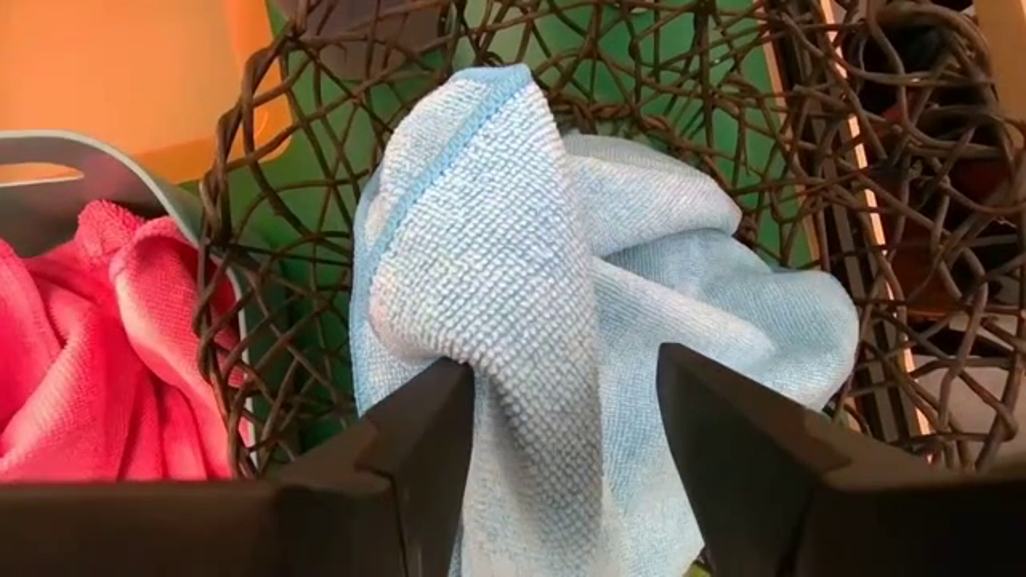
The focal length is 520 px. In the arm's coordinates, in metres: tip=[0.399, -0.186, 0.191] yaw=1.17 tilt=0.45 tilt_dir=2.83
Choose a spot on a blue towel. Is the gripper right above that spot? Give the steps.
Blue towel: pixel (550, 257)
Spot straight below the gripper: (561, 379)
Gap right in the picture ≈ -0.002 m
Gap up in the picture ≈ 0.025 m
Picture right, in the arm's axes = (cos(yaw), sin(yaw)) = (cos(1.17), sin(1.17)) = (0.390, 0.921)
Picture up, in the arm's axes = (-sin(yaw), cos(yaw)) = (-0.921, 0.390)
Move = gap right × picture right + gap up × picture up = -0.002 × (0.390, 0.921) + 0.025 × (-0.921, 0.390) = (-0.024, 0.008) m
Goal = tip + move = (0.399, -0.186) + (-0.024, 0.008) = (0.375, -0.178) m
Length of the move = √((-0.024)² + 0.008²) = 0.025 m
Lined up (within 0.02 m)? 0.025 ≥ 0.02, so no
